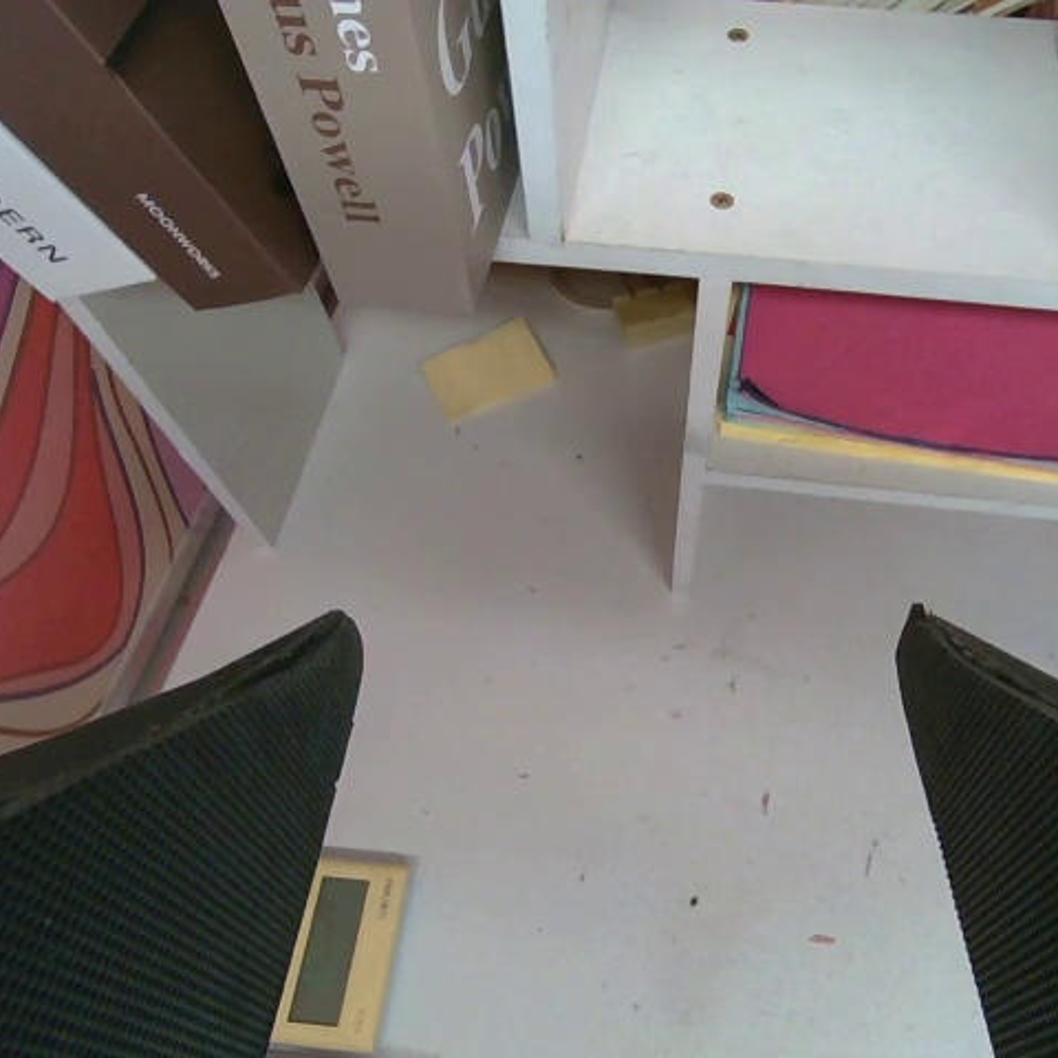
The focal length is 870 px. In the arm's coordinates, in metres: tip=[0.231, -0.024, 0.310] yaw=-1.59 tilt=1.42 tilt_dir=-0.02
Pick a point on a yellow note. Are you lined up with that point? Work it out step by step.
Yellow note: pixel (497, 369)
Spot straight below the gripper: (630, 899)
Offset right in the picture: about -0.088 m
Offset up in the picture: about 0.320 m
Picture right, in the arm's axes = (cos(yaw), sin(yaw)) = (cos(-1.59), sin(-1.59)) = (-0.019, -1.000)
Picture up, in the arm's axes = (-sin(yaw), cos(yaw)) = (1.000, -0.019)
Move = offset right * picture right + offset up * picture up = -0.088 * (-0.019, -1.000) + 0.320 * (1.000, -0.019) = (0.322, 0.082) m
Target = tip + move = (0.231, -0.024) + (0.322, 0.082) = (0.553, 0.058) m
Distance to move = sqrt(0.322^2 + 0.082^2) = 0.332 m
Lined up (within 0.02 m)? 0.332 >= 0.02, so no
